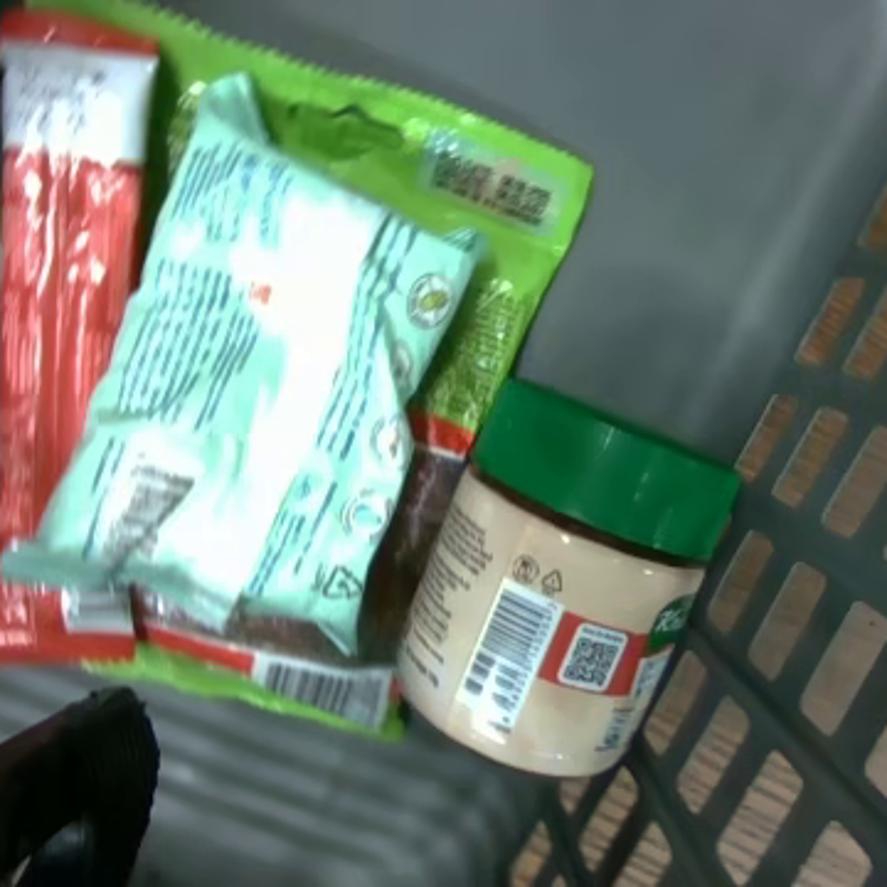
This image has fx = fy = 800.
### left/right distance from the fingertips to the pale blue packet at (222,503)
7.6 cm left.

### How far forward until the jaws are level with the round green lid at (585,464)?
The round green lid at (585,464): 8.4 cm.

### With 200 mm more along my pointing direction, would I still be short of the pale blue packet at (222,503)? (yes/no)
No.

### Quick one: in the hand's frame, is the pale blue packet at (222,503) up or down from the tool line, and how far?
It's 2.0 cm down in the gripper's frame.

